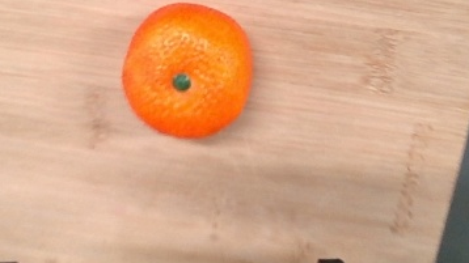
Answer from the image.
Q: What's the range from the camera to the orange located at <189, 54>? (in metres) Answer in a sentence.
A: The depth of the orange located at <189, 54> is 0.235 metres.
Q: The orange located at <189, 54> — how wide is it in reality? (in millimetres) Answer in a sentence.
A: To grasp the orange located at <189, 54>, the gripper must open about 61 millimetres.
